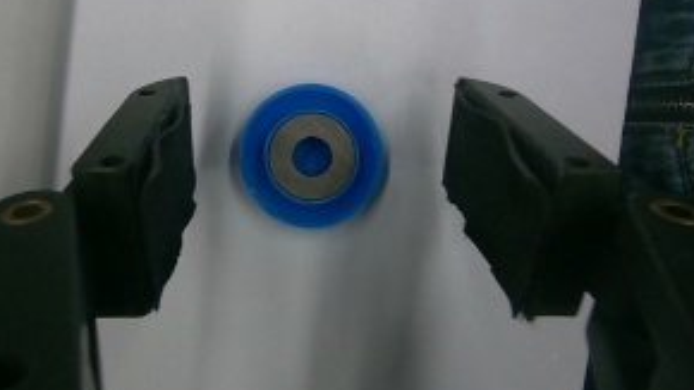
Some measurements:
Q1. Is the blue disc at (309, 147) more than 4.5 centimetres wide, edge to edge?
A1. no

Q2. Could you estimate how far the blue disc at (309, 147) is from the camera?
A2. I'd estimate 11.1 centimetres.

